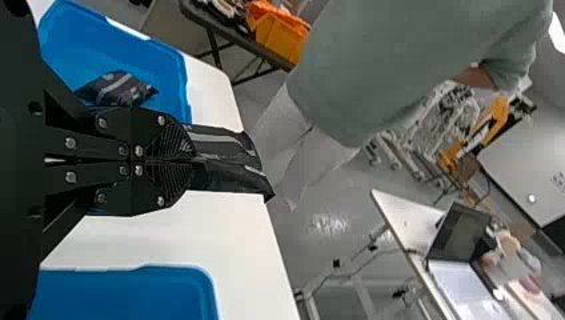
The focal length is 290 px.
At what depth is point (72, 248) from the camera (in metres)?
0.339

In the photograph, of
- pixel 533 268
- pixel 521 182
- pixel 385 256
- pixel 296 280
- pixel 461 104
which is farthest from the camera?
pixel 521 182

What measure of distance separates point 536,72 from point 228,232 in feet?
26.244

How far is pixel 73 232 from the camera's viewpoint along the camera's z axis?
35.2 centimetres

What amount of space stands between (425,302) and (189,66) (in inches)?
88.97

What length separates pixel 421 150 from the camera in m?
5.105

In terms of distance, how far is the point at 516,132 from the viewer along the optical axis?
7.434 m

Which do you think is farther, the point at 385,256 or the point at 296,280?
the point at 385,256

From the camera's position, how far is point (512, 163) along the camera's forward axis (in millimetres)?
7496

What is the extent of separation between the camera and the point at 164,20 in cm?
174.4

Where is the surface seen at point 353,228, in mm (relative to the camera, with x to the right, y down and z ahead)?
(526, 553, 2282)

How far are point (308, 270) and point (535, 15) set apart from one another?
1.483 m

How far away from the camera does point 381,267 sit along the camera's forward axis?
2147mm

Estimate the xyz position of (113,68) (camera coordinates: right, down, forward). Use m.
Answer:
(-0.363, -0.189, 0.602)

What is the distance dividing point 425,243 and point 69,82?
1.181 meters

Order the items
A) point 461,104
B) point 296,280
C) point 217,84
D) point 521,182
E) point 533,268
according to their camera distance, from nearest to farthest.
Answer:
point 217,84
point 533,268
point 296,280
point 461,104
point 521,182

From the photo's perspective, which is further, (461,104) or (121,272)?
(461,104)

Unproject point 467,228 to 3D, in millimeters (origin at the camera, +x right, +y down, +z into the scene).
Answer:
(661, 257, 1054)

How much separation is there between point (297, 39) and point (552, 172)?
8.491 m

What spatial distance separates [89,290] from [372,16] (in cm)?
83.3

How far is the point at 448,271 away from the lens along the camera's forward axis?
3.332ft

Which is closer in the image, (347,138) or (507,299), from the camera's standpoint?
(347,138)

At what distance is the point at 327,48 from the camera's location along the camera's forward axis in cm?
85.7
